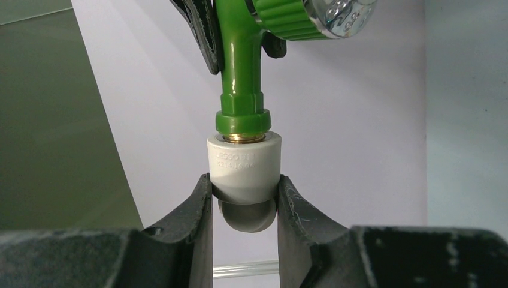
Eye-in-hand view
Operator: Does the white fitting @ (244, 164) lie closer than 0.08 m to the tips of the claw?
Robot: Yep
